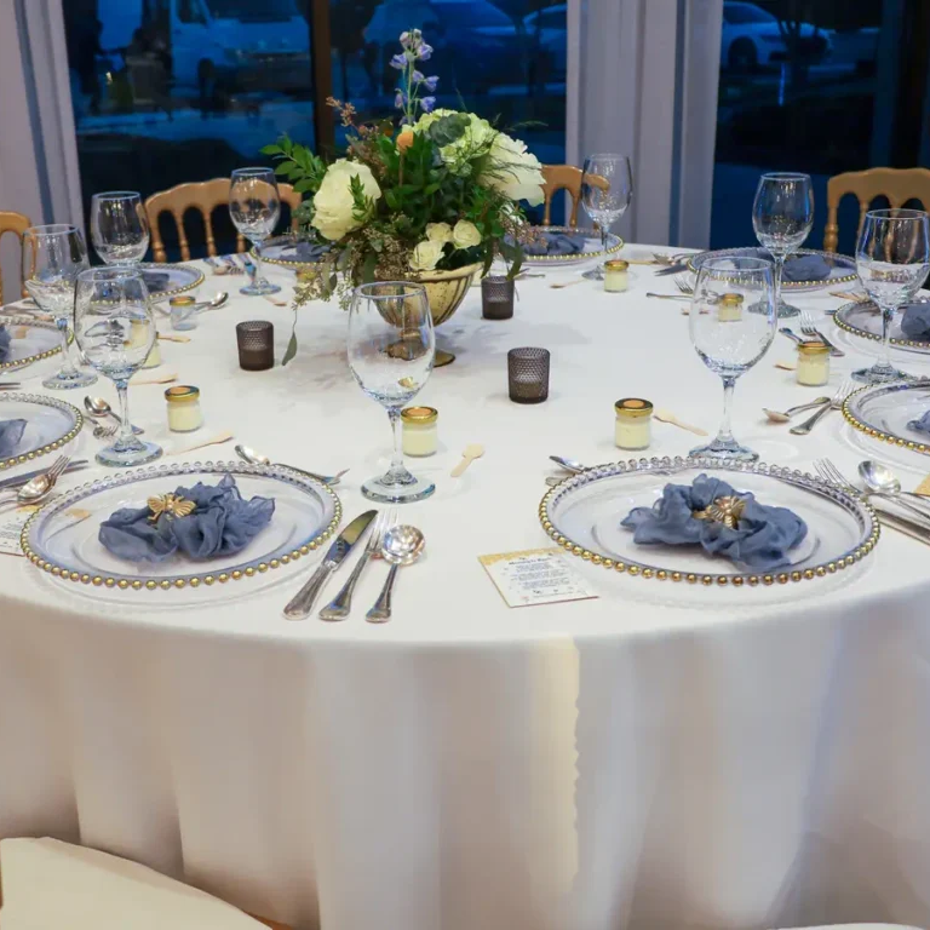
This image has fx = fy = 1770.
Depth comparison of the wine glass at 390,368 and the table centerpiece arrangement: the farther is the table centerpiece arrangement.
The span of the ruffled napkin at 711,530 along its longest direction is 0.16 meters.
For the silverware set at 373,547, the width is 0.09 meters.
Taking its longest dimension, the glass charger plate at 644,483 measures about 0.33 meters.
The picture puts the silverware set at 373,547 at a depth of 1.69 meters.
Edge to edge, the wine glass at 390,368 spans 0.08 meters.
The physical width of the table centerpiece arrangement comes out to 0.35 meters.
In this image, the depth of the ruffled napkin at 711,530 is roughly 1.63 meters.
